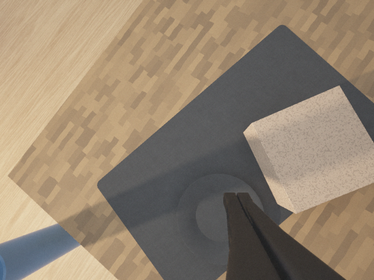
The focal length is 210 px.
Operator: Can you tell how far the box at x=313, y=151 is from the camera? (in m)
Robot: 0.295
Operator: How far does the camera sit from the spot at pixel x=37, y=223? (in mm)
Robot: 1235
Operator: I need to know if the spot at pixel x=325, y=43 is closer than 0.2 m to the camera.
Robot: No.
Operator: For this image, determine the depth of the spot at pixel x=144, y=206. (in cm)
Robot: 39.5
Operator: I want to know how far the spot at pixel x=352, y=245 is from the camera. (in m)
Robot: 0.346
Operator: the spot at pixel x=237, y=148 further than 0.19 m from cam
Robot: Yes.
